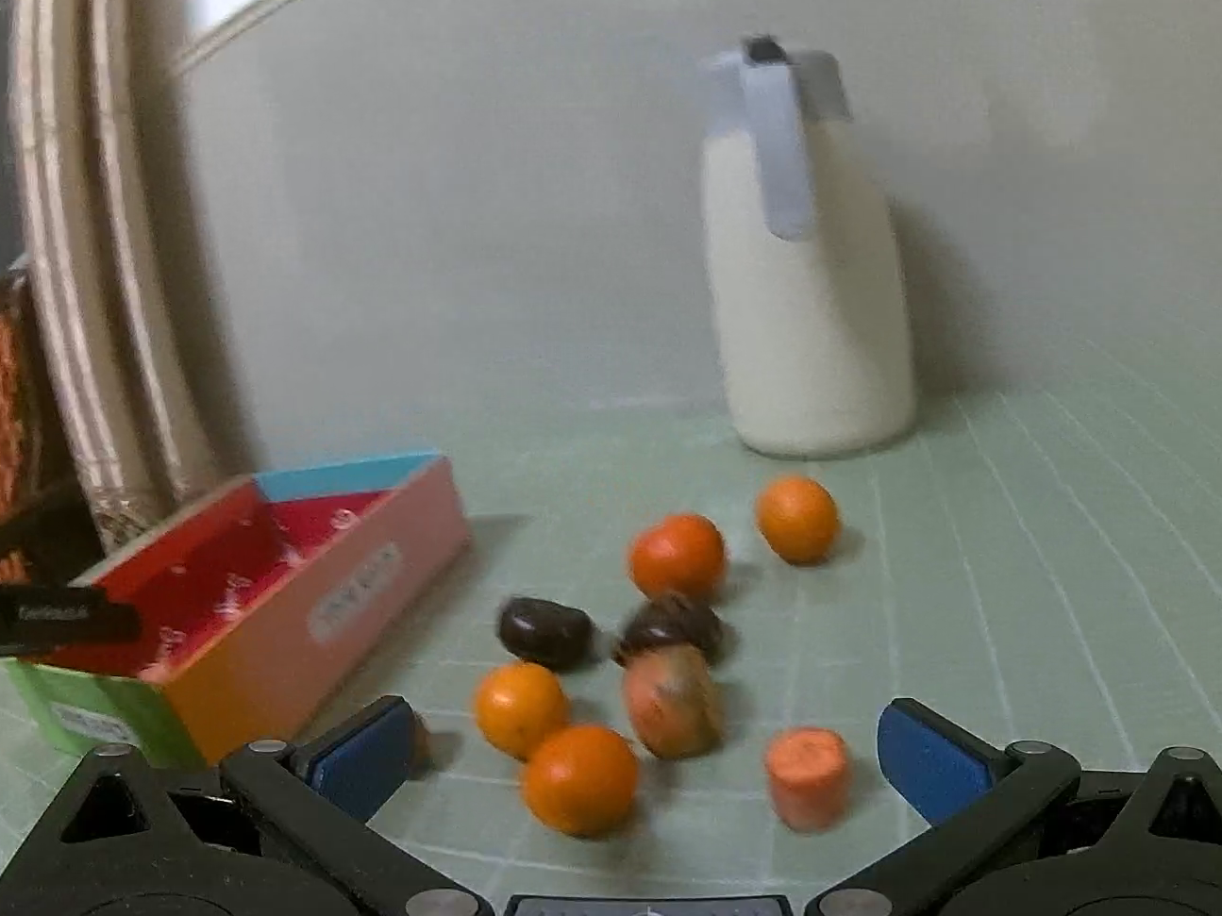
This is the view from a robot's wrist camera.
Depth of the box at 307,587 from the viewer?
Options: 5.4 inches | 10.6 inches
10.6 inches
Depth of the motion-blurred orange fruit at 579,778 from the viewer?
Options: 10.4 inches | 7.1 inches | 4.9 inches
7.1 inches
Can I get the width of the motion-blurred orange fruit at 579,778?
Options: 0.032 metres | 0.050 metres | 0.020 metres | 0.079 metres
0.032 metres
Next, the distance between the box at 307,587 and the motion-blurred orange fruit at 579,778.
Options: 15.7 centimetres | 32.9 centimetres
15.7 centimetres
